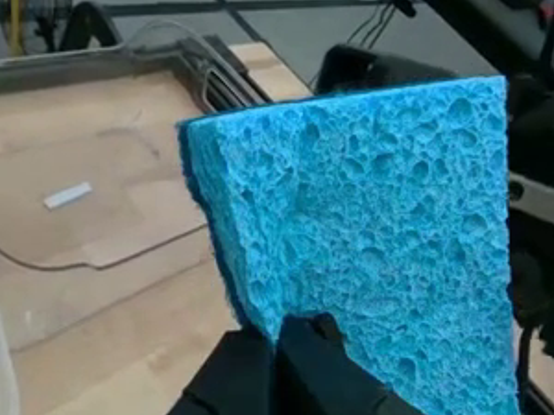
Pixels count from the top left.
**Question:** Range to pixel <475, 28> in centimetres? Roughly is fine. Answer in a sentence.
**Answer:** Looking through the camera, pixel <475, 28> is about 89 centimeters away.

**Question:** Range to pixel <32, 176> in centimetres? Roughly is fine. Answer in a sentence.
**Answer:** Looking through the camera, pixel <32, 176> is about 43 centimeters away.

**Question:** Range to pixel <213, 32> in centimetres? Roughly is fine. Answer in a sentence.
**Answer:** Looking through the camera, pixel <213, 32> is about 254 centimeters away.

